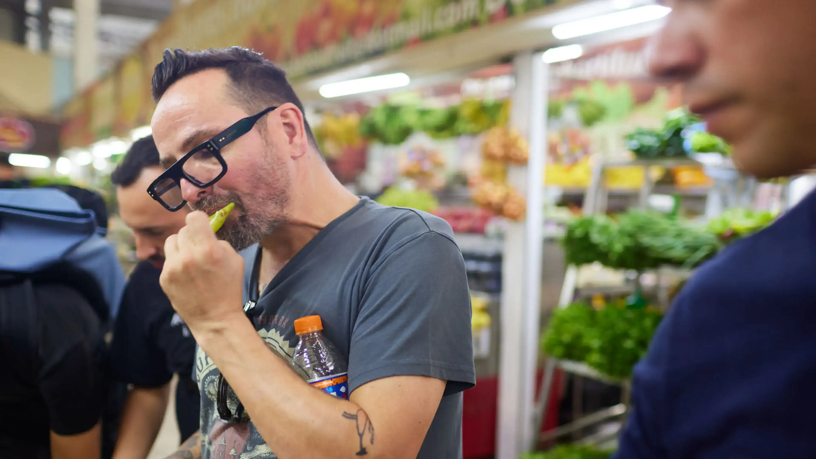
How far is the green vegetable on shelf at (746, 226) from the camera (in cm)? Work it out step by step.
Opposite edges: (711, 232), (769, 210)
Physical span ~ 26.7 cm
Span in the image = sqrt((769 - 711)**2 + (232 - 210)**2) = 62 px
Focal length ~ 540 px
Distance from the camera = focal length * physical span / span in the image = 540 * 26.7 / 62 = 232.5 cm
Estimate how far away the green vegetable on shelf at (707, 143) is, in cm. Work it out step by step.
Opposite edges: (689, 141), (728, 145)
Physical span ~ 18.1 cm
Span in the image = sqrt((728 - 689)**2 + (145 - 141)**2) = 39 px
Distance from the camera = focal length * physical span / span in the image = 540 * 18.1 / 39 = 250.6 cm
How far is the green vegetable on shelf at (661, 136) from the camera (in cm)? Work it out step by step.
Opposite edges: (629, 150), (696, 119)
Physical span ~ 36.8 cm
Span in the image = sqrt((696 - 629)**2 + (150 - 119)**2) = 74 px
Distance from the camera = focal length * physical span / span in the image = 540 * 36.8 / 74 = 268.5 cm
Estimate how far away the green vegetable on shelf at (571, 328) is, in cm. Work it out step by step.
Opposite edges: (578, 301), (578, 361)
Physical span ~ 30.6 cm
Span in the image = 361 - 301 = 60 px
Distance from the camera = focal length * physical span / span in the image = 540 * 30.6 / 60 = 275.4 cm
